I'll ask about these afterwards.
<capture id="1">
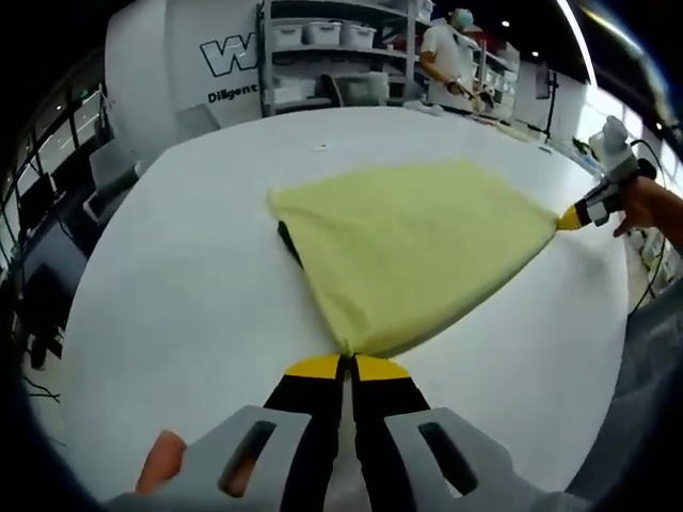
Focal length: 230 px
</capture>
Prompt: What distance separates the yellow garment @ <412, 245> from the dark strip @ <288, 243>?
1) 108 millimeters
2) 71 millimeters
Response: 1

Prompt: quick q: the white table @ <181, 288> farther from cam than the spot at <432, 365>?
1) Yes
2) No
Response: 1

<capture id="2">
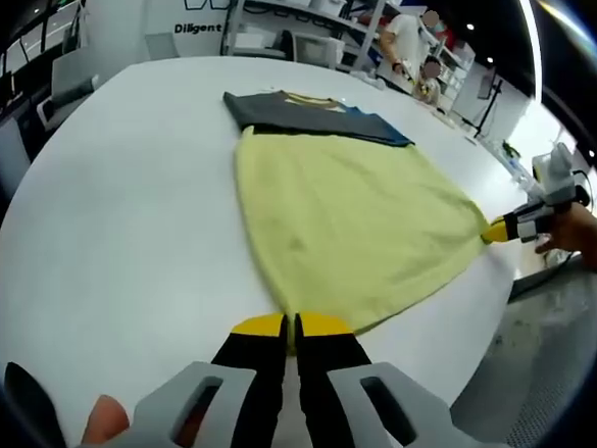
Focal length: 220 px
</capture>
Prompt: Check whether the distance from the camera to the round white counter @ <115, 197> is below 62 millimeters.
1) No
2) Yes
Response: 1

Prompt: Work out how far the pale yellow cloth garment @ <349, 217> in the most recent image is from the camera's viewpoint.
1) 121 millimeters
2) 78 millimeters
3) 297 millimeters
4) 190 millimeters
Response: 4

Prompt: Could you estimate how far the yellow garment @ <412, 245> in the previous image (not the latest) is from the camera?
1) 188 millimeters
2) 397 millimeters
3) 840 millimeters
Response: 1

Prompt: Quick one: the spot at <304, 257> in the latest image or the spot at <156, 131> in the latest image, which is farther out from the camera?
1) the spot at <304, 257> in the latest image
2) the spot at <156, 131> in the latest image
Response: 2

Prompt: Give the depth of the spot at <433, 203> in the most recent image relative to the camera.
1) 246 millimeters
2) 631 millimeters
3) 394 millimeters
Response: 1

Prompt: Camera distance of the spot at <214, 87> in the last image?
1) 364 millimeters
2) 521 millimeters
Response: 1

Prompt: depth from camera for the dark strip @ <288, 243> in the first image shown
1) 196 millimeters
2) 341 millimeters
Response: 1

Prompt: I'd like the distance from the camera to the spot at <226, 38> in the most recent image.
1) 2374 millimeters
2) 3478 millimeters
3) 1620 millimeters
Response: 3

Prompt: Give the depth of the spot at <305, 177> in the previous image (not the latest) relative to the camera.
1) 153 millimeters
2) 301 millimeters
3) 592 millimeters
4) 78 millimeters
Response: 2

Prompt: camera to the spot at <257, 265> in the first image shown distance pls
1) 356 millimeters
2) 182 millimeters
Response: 2

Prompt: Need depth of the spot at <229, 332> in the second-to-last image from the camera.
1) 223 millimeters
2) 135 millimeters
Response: 2

